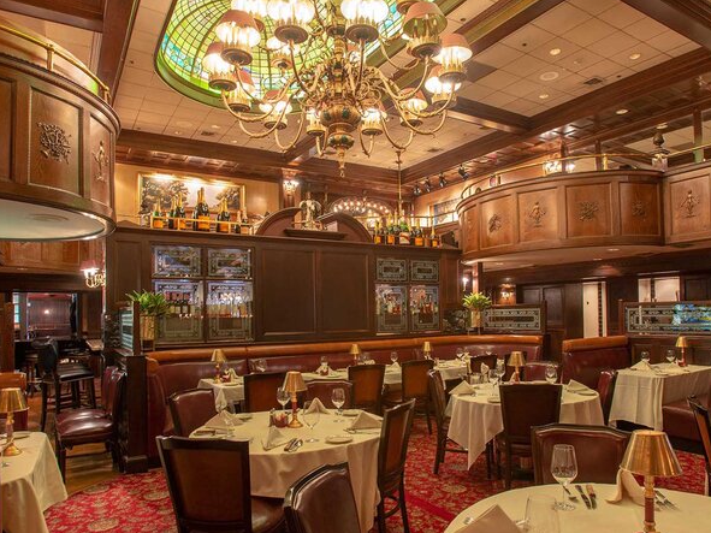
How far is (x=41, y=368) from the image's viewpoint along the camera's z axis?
9486 mm

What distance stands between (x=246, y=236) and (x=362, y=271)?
2.09m

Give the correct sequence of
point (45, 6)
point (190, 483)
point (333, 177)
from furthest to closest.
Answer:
point (333, 177) > point (45, 6) > point (190, 483)

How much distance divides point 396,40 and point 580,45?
9.86ft

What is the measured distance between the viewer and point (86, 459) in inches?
245

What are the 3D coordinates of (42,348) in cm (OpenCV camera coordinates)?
(-501, 131, 880)

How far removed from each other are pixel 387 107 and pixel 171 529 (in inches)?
323

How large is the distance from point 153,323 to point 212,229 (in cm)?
329

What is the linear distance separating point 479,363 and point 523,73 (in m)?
5.85

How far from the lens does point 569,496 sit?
2.15 m

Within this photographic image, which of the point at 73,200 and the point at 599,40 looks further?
the point at 599,40

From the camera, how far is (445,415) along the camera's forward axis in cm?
521

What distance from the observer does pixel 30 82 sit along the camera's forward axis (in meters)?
4.06

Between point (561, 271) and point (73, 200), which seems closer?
point (73, 200)

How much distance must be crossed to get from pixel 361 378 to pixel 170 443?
3220mm

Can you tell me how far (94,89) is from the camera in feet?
15.5

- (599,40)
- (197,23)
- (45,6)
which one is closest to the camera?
(45,6)

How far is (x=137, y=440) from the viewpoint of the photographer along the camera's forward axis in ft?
18.3

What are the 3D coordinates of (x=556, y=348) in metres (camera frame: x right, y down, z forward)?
(4.86, 1.97, 12.61)

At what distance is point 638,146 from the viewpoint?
13.3 meters

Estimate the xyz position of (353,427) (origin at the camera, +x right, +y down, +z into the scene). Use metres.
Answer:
(-0.01, 1.06, 3.50)

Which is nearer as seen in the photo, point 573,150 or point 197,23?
point 197,23

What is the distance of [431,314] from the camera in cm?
995
